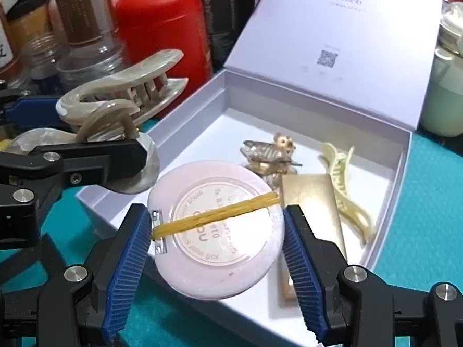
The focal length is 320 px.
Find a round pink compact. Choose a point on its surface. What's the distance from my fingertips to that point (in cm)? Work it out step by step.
Where the fingertips would meet: at (218, 214), depth ≈ 12.9 cm
Round pink compact: at (217, 228), depth ≈ 10.8 cm
Forward = object depth - fingertip depth = 10.8 - 12.9 = -2.1 cm
Right of the fingertips ≈ 0.0 cm
Down from the fingertips ≈ -0.1 cm
Distance = √(forward² + right² + down²) = √((-2.1)² + 0.0² + (-0.1)²) = 2.1 cm
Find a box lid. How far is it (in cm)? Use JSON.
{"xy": [348, 21], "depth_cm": 32.6}
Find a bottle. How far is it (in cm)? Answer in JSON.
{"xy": [460, 89], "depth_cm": 28.3}
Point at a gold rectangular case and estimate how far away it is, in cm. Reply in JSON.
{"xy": [314, 202], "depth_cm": 24.0}
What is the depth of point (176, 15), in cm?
32.2
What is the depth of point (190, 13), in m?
0.33
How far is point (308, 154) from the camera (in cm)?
33.0
